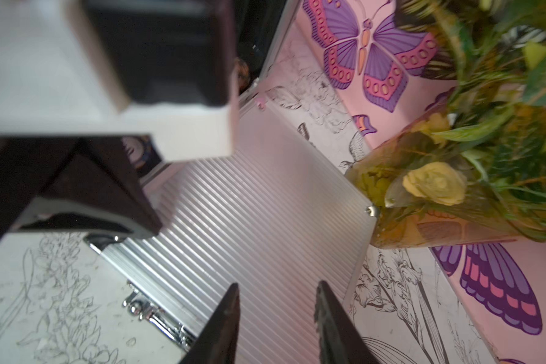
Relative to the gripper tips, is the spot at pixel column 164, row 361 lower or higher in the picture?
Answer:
Lower
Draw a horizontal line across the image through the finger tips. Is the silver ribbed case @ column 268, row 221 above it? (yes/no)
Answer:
Yes
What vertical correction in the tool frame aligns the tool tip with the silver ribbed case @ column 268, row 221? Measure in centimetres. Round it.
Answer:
Down: 4 centimetres
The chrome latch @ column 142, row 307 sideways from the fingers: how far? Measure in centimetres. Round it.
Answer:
Left: 12 centimetres
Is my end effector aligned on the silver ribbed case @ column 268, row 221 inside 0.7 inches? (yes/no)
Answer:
No
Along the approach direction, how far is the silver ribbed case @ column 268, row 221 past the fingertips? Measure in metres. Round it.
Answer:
0.10 metres
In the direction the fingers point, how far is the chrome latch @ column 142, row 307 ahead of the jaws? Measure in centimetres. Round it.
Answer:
5 centimetres
